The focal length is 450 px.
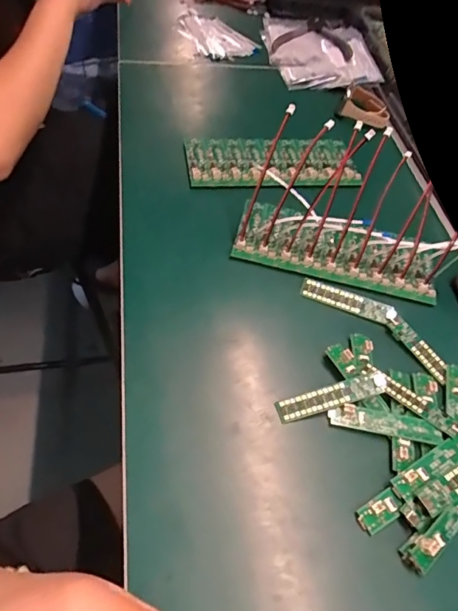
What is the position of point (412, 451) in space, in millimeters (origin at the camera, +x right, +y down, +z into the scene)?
(137, 108, 339)

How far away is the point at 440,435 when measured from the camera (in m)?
0.344

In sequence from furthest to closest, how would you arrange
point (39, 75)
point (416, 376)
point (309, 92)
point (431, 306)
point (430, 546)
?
point (309, 92)
point (39, 75)
point (431, 306)
point (416, 376)
point (430, 546)

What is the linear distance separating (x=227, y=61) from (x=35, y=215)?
1.160 feet

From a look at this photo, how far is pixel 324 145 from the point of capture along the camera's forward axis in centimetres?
55.9

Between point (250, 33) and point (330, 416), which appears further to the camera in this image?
point (250, 33)

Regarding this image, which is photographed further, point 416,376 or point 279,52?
point 279,52

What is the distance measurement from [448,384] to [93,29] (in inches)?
32.35

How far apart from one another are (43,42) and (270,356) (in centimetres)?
44.0

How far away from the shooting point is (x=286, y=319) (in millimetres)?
588

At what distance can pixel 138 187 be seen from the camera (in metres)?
0.582

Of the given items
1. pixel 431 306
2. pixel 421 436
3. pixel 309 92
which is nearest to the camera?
pixel 421 436

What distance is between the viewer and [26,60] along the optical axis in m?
0.459

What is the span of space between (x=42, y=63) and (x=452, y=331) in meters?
0.487

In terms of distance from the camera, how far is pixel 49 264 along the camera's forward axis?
742 mm

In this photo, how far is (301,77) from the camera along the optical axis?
25.42 inches

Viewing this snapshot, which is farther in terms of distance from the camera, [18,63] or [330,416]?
[18,63]

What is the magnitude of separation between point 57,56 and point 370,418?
479 millimetres

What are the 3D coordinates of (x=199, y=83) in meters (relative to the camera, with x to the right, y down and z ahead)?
(-0.040, -0.308, 0.626)

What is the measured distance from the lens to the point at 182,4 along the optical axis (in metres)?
0.763

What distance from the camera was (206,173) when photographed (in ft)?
1.624

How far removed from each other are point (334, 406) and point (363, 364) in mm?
50

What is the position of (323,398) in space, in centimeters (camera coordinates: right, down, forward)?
(7.4, 7.2, 35.3)
